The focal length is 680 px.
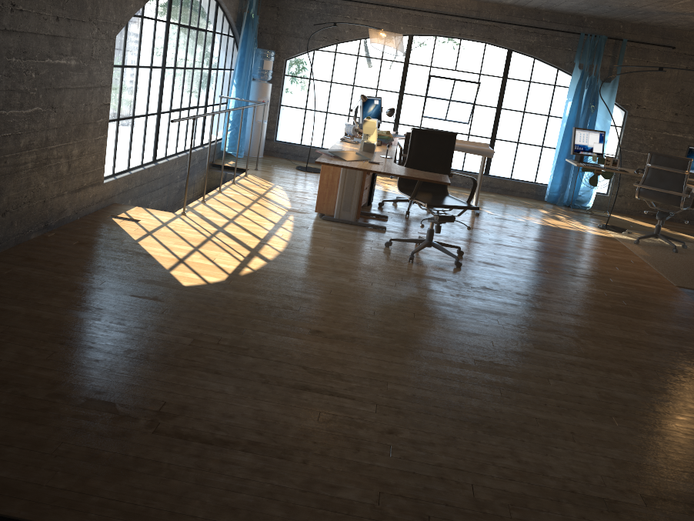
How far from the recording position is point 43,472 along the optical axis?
2.26 m

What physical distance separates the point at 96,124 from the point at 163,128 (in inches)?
533

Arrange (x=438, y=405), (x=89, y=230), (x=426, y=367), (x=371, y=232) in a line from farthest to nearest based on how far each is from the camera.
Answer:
(x=371, y=232), (x=89, y=230), (x=426, y=367), (x=438, y=405)

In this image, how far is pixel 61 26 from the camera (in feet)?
14.0

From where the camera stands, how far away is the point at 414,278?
496cm

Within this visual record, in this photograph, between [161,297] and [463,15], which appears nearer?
[161,297]

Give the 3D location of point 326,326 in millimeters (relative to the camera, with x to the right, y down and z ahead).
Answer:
(-113, 363, 3819)

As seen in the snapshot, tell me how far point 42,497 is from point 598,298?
415 cm

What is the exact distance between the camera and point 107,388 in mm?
2828

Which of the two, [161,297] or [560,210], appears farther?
[560,210]

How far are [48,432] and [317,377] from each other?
118 centimetres

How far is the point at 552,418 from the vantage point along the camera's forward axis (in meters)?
3.19

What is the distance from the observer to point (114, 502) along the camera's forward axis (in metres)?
2.18

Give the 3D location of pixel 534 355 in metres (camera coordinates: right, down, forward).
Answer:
(1.05, 0.53, 3.89)

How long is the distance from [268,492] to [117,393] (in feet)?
2.75

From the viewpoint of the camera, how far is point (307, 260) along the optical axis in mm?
4972

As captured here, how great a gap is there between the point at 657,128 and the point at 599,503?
767 centimetres

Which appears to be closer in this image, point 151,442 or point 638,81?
point 151,442

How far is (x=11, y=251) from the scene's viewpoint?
420 cm

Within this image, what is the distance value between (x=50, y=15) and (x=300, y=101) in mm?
21049

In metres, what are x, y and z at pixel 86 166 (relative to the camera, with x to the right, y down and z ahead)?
(-1.96, -0.71, 5.06)

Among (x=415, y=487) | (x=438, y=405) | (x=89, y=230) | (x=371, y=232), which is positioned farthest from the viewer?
(x=371, y=232)

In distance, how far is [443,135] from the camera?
5590 mm
